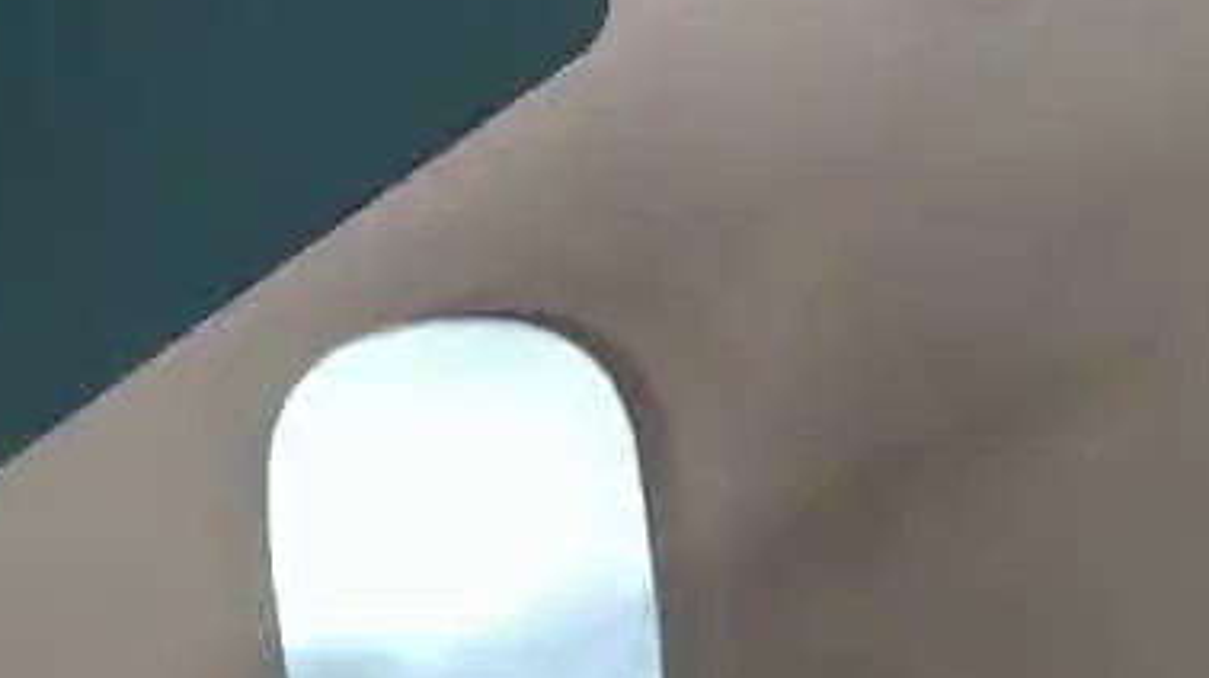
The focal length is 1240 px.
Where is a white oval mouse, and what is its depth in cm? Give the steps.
Position in the image: (458, 500)
Edges: (284, 656), (656, 615)
Apparent size = sqrt((656 - 284)**2 + (656 - 615)**2) = 374 px
Actual size ~ 6.0 cm
Distance = focal length * actual size / apparent size = 1240 * 6.0 / 374 = 19.9 cm
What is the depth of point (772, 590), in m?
0.21
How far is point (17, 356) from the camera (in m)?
0.20
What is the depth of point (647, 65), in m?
0.19
